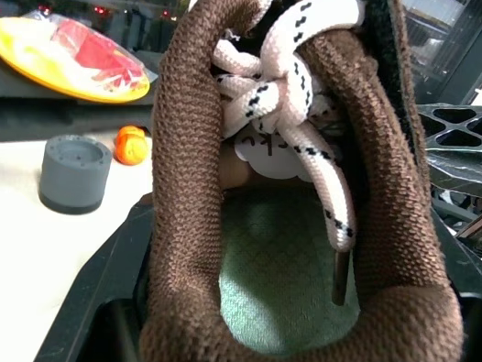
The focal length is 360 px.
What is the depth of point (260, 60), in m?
0.063
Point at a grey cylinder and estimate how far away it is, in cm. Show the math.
Location: (75, 161)
Opposite edges: (42, 169), (106, 180)
Apparent span = √((106 - 42)² + (180 - 169)²) = 65 px
Physical span ≈ 5.9 cm
Depth = focal length · physical span / apparent span = 360 · 5.9 / 65 = 32.7 cm
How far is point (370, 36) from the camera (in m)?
0.061
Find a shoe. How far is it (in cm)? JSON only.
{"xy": [257, 232], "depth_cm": 9.3}
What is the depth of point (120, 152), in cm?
45.7
